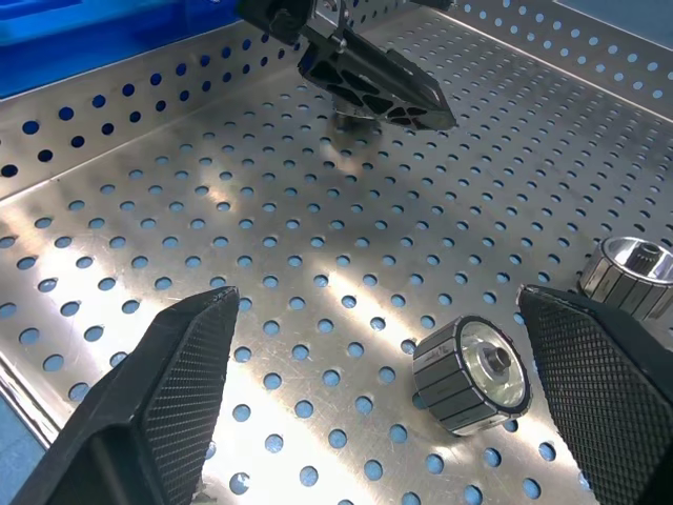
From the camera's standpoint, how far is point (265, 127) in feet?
0.83

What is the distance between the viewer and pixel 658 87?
0.34 metres

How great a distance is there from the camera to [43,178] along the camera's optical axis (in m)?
0.20

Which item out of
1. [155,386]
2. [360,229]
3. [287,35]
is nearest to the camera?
[155,386]

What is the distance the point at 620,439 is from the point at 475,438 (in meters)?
0.10

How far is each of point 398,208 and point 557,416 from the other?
0.16 metres

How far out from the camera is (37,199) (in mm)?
192

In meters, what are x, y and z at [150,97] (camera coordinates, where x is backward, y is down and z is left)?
(-0.219, -0.084, 0.097)

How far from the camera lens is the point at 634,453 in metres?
0.06

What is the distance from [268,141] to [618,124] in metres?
0.28

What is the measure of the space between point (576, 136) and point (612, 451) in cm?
30.0

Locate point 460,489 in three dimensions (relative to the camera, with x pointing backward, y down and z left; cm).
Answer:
(-14.4, 8.3, -4.5)

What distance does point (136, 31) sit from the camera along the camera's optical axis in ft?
0.65

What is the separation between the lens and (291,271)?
0.19m

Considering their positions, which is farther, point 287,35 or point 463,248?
point 463,248

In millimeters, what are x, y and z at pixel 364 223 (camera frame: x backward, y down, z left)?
(-217, -15, -17)

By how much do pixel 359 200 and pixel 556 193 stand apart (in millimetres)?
132

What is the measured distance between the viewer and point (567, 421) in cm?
8.2

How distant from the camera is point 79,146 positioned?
0.20 metres

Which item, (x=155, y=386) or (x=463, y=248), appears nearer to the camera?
(x=155, y=386)

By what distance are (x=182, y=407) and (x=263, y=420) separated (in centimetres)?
8.6

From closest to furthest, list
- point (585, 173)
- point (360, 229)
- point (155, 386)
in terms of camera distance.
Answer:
point (155, 386), point (360, 229), point (585, 173)

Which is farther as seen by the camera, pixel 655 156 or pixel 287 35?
pixel 655 156
